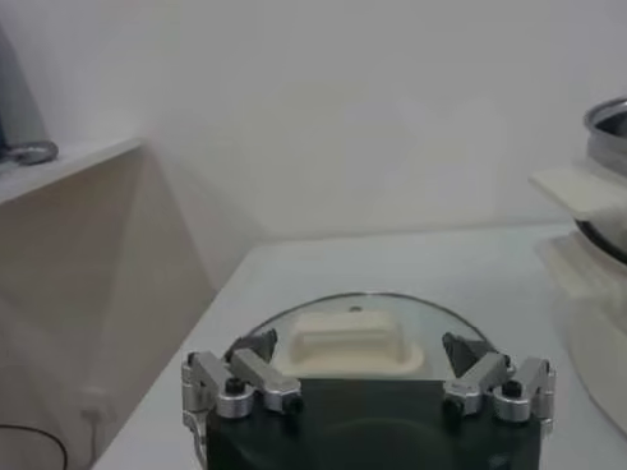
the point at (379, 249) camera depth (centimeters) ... 63.6
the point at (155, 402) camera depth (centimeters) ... 42.8
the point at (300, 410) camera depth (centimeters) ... 14.8
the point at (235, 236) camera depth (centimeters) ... 76.5
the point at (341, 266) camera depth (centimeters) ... 61.3
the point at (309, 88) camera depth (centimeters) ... 63.0
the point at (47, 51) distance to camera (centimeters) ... 70.1
